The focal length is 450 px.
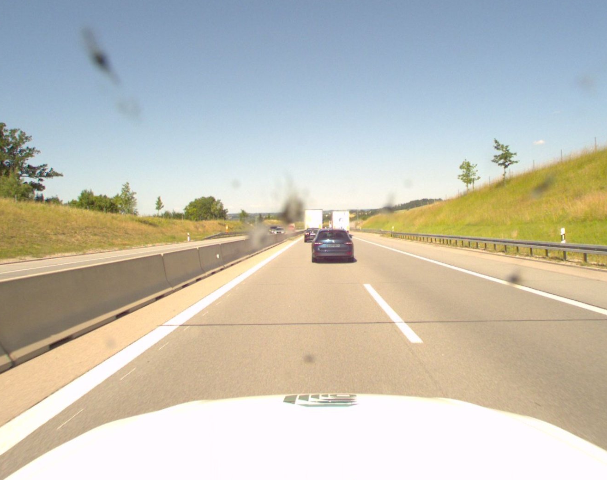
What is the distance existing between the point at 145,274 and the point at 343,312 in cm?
476

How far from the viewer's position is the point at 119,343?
628 cm

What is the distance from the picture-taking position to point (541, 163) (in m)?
41.5

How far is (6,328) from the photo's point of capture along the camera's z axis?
220 inches

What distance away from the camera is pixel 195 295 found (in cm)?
1053

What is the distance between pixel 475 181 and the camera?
53951 mm

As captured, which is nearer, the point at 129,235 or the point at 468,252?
the point at 468,252

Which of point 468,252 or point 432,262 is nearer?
point 432,262

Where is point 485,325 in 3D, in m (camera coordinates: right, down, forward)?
(2.76, 1.27, 6.74)

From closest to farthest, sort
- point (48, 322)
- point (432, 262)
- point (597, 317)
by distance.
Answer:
point (48, 322) → point (597, 317) → point (432, 262)

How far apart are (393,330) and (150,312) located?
4.66 m

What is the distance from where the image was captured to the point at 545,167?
4081 cm

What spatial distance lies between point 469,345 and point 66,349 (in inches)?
210

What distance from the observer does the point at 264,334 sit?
21.2 feet

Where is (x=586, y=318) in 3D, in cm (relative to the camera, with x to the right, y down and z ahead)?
(453, 123, 710)

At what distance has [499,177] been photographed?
49.4 metres

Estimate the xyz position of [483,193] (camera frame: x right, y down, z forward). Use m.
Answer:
(19.14, -4.90, 46.85)

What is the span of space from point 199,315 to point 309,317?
197 centimetres

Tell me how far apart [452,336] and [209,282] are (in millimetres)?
8560

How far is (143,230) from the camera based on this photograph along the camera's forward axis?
5695cm

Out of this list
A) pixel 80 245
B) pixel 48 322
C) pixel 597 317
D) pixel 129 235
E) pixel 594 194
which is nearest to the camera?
pixel 48 322

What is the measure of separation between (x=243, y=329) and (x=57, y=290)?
279 centimetres

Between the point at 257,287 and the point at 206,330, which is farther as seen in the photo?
the point at 257,287
